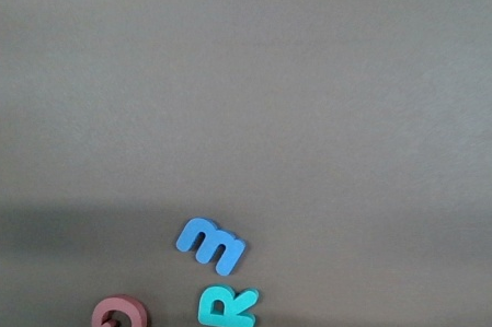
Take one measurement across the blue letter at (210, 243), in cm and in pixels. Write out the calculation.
Actual size ~ 2.2 cm
Edges: (200, 261), (219, 230)
Size in pixels = sqrt((219 - 200)**2 + (261 - 230)**2) = 36 px
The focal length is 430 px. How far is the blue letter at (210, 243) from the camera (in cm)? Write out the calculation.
Distance = focal length * actual size / size in pixels = 430 * 2.2 / 36 = 26.3 cm
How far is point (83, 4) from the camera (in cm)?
24.0
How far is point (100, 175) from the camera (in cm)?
25.3
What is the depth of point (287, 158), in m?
0.246
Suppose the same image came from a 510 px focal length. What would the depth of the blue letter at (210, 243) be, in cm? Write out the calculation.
Distance = focal length * actual size / size in pixels = 510 * 2.2 / 36 = 31.2 cm
